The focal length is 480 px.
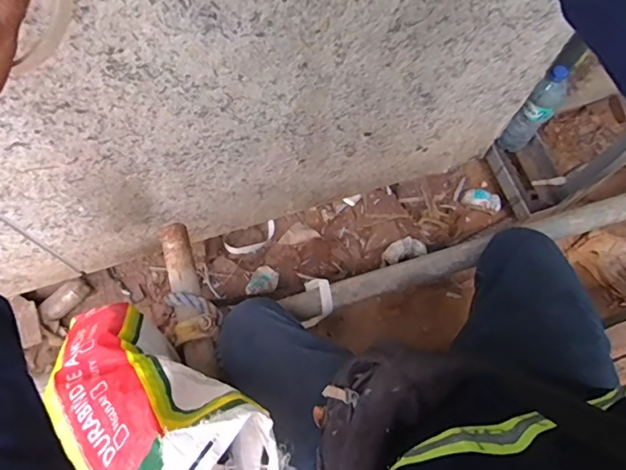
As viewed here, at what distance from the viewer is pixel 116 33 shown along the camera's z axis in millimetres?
527

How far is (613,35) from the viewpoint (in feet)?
1.193

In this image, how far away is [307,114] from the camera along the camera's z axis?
800 mm

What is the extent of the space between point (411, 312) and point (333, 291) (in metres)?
0.399

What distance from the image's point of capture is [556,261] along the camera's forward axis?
30.34 inches

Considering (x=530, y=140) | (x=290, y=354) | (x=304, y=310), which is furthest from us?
(x=530, y=140)

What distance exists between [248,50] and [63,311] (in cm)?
82.9

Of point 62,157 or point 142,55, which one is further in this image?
point 62,157

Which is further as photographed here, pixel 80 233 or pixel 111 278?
pixel 111 278

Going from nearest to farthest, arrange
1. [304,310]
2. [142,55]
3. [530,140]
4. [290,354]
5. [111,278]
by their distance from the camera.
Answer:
[142,55]
[290,354]
[304,310]
[111,278]
[530,140]

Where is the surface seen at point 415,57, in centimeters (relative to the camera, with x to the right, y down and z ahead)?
(16.1, -27.8, 75.6)

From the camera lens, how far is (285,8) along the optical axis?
57.6 cm

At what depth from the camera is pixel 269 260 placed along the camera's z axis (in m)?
1.205

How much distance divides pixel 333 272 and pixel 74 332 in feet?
2.086

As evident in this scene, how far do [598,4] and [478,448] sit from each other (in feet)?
1.129

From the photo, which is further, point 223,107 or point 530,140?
point 530,140

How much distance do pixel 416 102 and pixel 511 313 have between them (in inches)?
16.22

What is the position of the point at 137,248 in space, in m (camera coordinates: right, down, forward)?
(-0.398, 0.030, 1.071)

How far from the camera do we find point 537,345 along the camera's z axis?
675 mm

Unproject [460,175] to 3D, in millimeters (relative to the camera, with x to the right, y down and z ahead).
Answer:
(413, -166, 1359)

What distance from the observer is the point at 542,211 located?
3.921 feet

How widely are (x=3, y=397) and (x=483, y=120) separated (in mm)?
1011

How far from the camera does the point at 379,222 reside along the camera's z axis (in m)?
1.231
